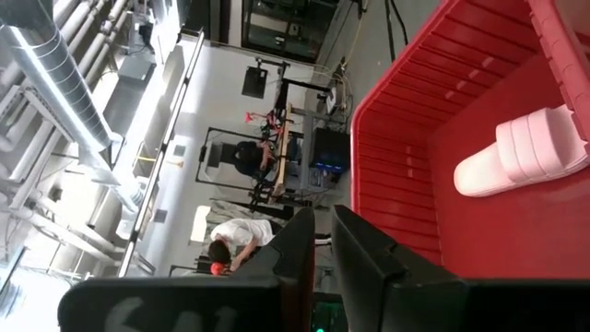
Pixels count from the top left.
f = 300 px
- What's the camera's distance to the surface at column 560, row 200?
- 1.4 ft.
- What's the z-distance of the surface at column 185, row 200 from the camera?
- 14.5 ft.
- Okay, the surface at column 111, row 270 versus the surface at column 9, row 136: which one's closer to the camera?
- The surface at column 9, row 136.
- I'd like the distance from the camera to the surface at column 339, row 17.
- 16.9 ft.
- depth from camera for the surface at column 401, row 195
- 2.2 ft.
- Give the depth of the surface at column 355, row 32 relative to the camera.
- 14.3 ft.
